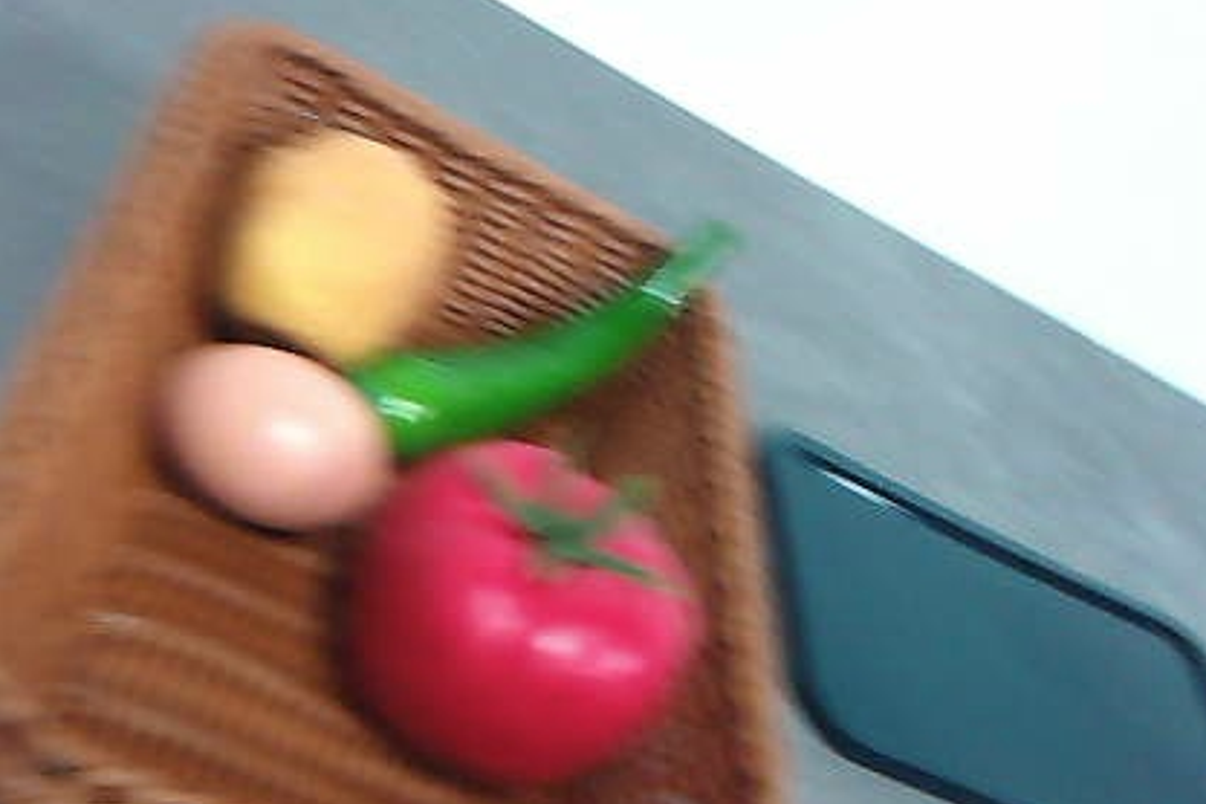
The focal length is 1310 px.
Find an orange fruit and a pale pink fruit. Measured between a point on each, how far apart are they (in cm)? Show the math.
Orange fruit: at (339, 241), depth ~ 35.7 cm
Pale pink fruit: at (273, 429), depth ~ 32.4 cm
Difference in the image plane ~ 5.6 cm
Depth difference = 35.7 - 32.4 = 3.3 cm
Distance = sqrt(difference in the image plane**2 + depth difference**2) = sqrt(5.6**2 + 3.3**2) = 6.5 cm
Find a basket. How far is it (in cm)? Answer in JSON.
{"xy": [53, 634], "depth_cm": 28.8}
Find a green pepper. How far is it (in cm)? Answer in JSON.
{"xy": [530, 362], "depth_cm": 41.1}
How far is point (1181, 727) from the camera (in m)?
0.579
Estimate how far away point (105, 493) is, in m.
0.314
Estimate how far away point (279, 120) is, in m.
0.418
